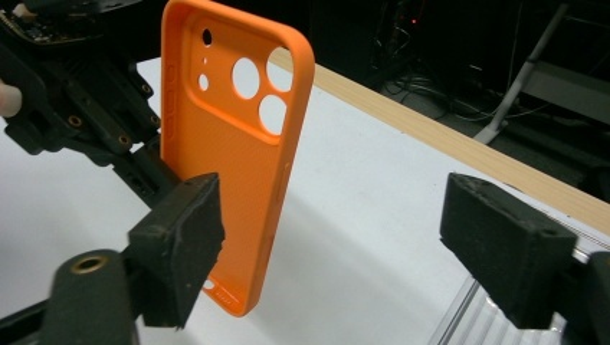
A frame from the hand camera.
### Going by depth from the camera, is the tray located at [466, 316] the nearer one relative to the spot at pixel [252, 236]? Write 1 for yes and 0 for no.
0

